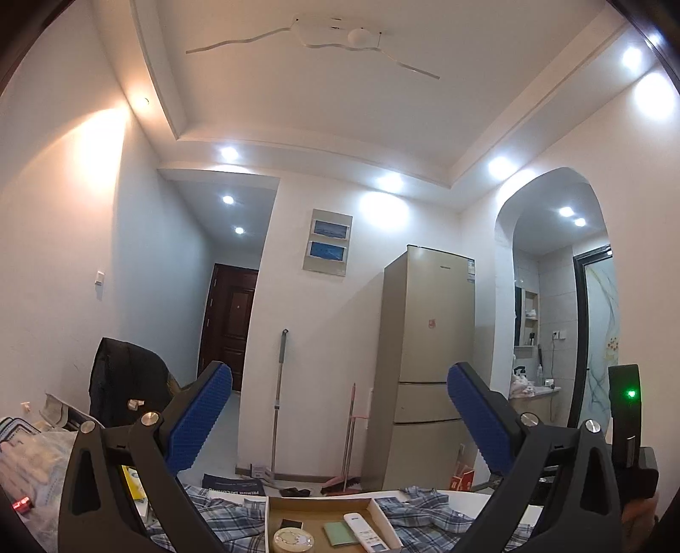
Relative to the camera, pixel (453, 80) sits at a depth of 112 cm.
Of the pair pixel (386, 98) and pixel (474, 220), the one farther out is pixel (474, 220).
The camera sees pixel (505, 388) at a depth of 158 cm.
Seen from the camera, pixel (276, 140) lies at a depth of 173 cm.
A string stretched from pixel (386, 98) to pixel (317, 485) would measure 277 cm.
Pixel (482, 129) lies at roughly 143 cm from the camera.
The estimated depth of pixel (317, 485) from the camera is 152 cm.
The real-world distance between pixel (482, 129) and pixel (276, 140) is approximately 156 cm.
